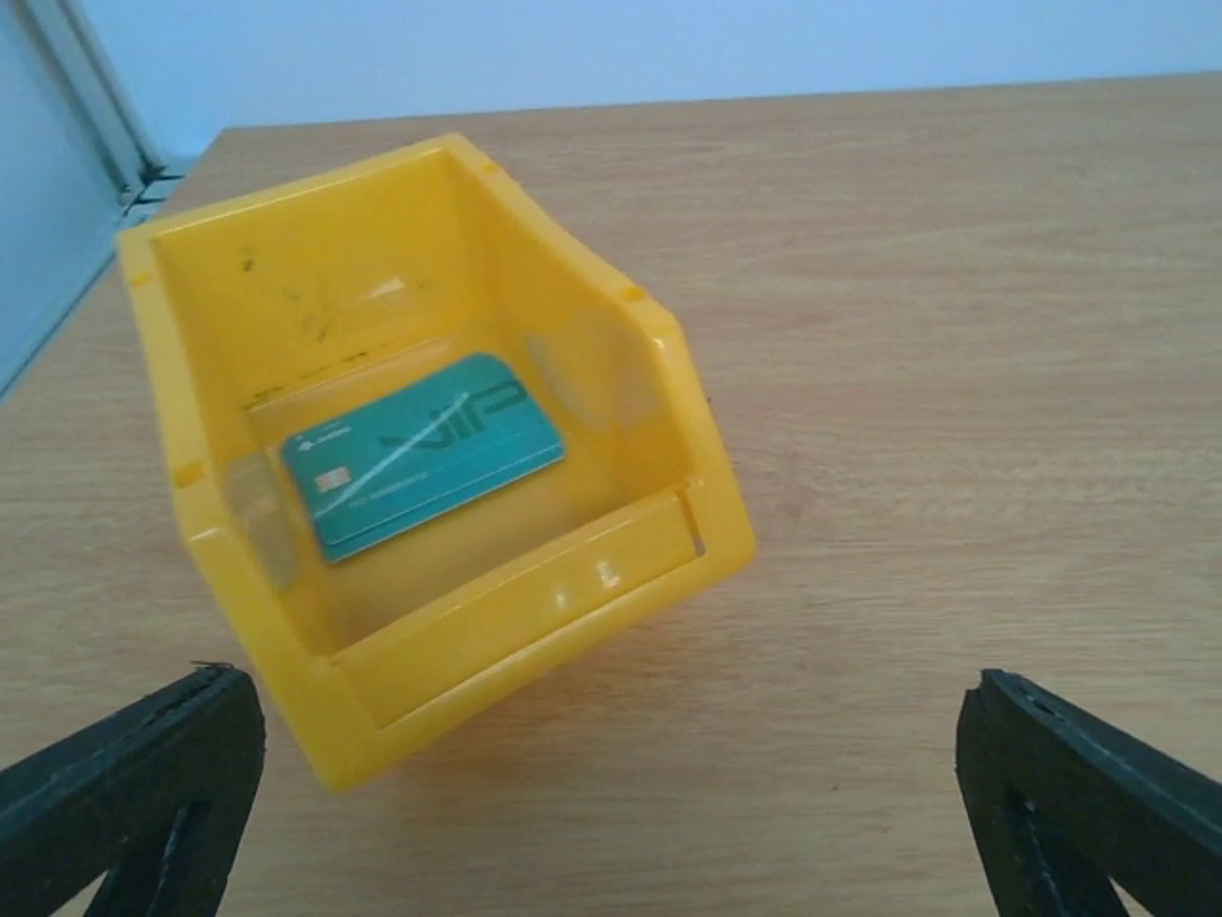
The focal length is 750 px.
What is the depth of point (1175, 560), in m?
0.222
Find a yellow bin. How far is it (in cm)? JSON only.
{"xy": [298, 300], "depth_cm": 26.6}
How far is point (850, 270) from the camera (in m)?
0.333
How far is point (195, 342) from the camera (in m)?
0.219
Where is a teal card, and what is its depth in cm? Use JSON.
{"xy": [422, 449], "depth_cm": 26.3}
